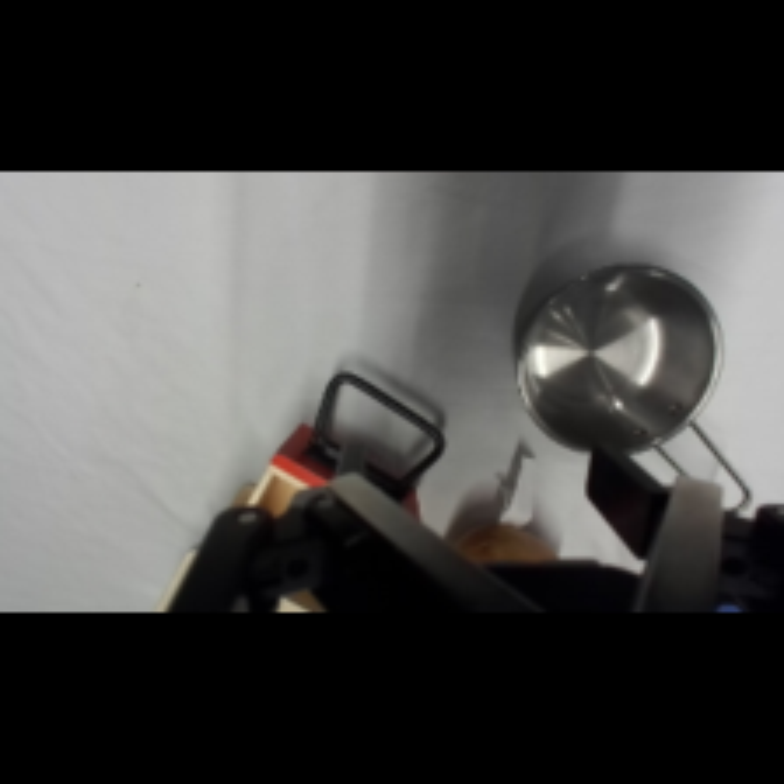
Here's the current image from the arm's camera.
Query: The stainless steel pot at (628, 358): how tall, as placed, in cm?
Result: Its top is 2.8 cm up.
